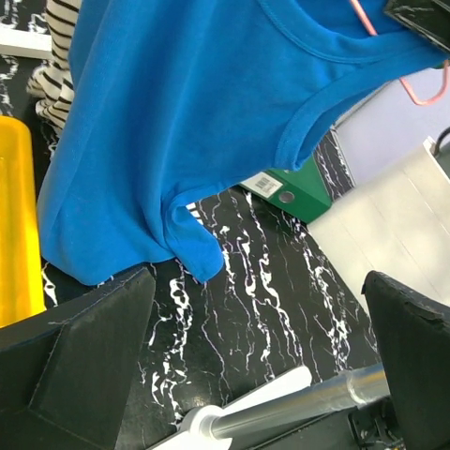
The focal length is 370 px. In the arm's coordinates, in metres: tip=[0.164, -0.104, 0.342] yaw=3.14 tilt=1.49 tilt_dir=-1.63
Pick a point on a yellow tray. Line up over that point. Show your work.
Yellow tray: pixel (3, 262)
Going straight down, the gripper lands at: (65, 393)
Offset right in the image ≈ -0.098 m
Offset up in the image ≈ 0.119 m
Image right, in the arm's axes = (cos(yaw), sin(yaw)) = (cos(3.14), sin(3.14)) = (-1.000, 0.002)
Image up, in the arm's axes = (-sin(yaw), cos(yaw)) = (-0.002, -1.000)
Move = offset right · image right + offset up · image up = -0.098 · (-1.000, 0.002) + 0.119 · (-0.002, -1.000) = (0.098, -0.119) m
Goal = tip + move = (0.164, -0.104) + (0.098, -0.119) = (0.262, -0.223) m
Distance to move = √(0.098² + (-0.119)²) = 0.154 m
Already lined up (within 0.02 m)? 0.154 ≥ 0.02, so no
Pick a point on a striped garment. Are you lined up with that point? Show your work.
Striped garment: pixel (51, 83)
Going straight down, the gripper lands at: (65, 393)
Offset right in the image ≈ -0.123 m
Offset up in the image ≈ 0.268 m
Image right, in the arm's axes = (cos(yaw), sin(yaw)) = (cos(3.14), sin(3.14)) = (-1.000, 0.002)
Image up, in the arm's axes = (-sin(yaw), cos(yaw)) = (-0.002, -1.000)
Move = offset right · image right + offset up · image up = -0.123 · (-1.000, 0.002) + 0.268 · (-0.002, -1.000) = (0.122, -0.268) m
Goal = tip + move = (0.164, -0.104) + (0.122, -0.268) = (0.286, -0.372) m
Distance to move = √(0.122² + (-0.268)²) = 0.294 m
Lined up (within 0.02 m)? 0.294 ≥ 0.02, so no
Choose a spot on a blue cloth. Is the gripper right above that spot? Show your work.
Blue cloth: pixel (202, 94)
Going straight down, the gripper lands at: (65, 393)
Offset right in the image ≈ -0.001 m
Offset up in the image ≈ 0.227 m
Image right, in the arm's axes = (cos(yaw), sin(yaw)) = (cos(3.14), sin(3.14)) = (-1.000, 0.002)
Image up, in the arm's axes = (-sin(yaw), cos(yaw)) = (-0.002, -1.000)
Move = offset right · image right + offset up · image up = -0.001 · (-1.000, 0.002) + 0.227 · (-0.002, -1.000) = (0.001, -0.227) m
Goal = tip + move = (0.164, -0.104) + (0.001, -0.227) = (0.165, -0.331) m
Distance to move = √(0.001² + (-0.227)²) = 0.227 m
Lined up (within 0.02 m)? 0.227 ≥ 0.02, so no
